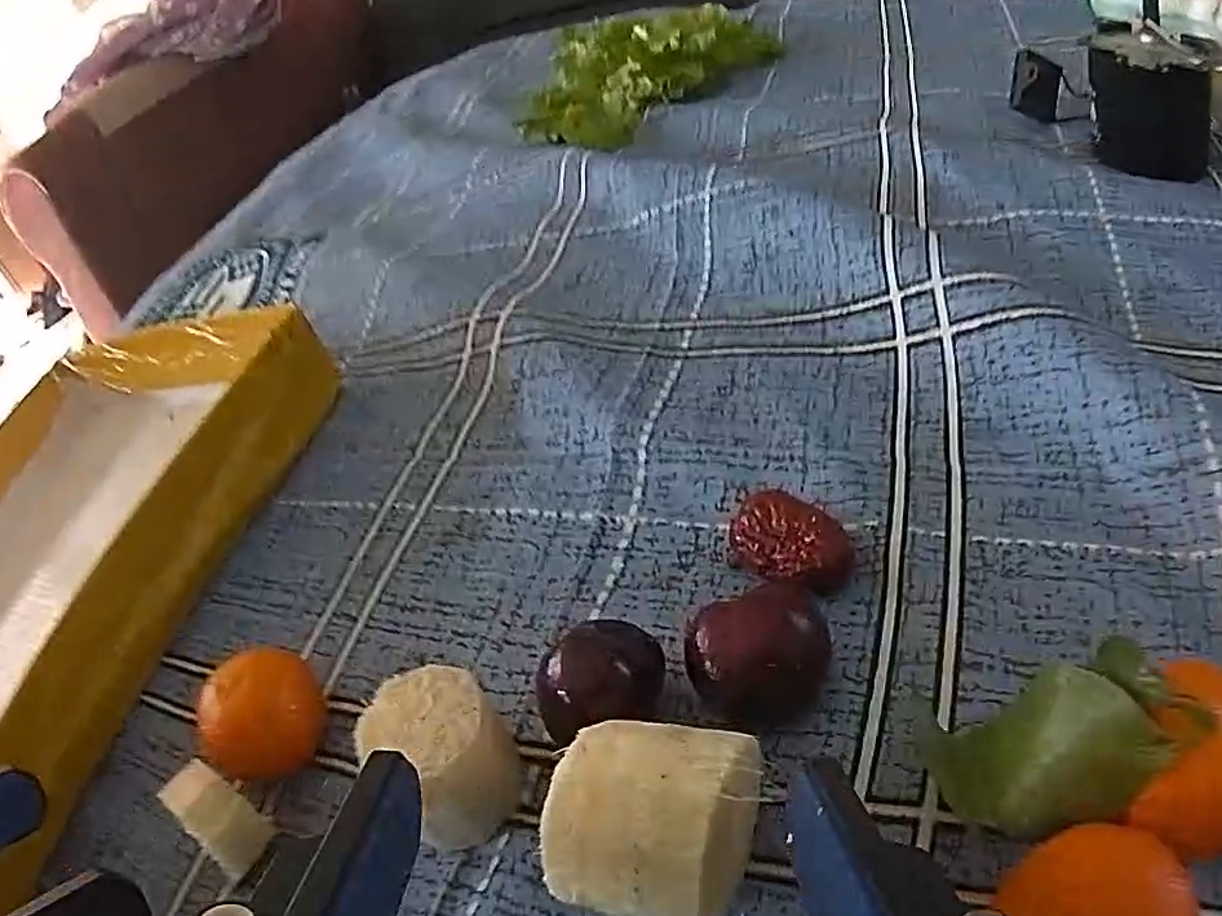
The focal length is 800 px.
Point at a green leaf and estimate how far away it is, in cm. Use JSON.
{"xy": [1049, 748], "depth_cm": 11.5}
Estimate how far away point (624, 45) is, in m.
0.43
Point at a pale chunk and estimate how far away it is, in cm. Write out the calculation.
Pixel: (651, 826)
Endpoints: (547, 795), (752, 845)
Span in pixels = √((752 − 547)² + (845 − 795)²) = 211 px
Real span ≈ 3.5 cm
Depth = focal length × real span / span in pixels = 800 × 3.5 / 211 = 13.3 cm
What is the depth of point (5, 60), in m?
1.81
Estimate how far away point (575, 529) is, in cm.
21.2
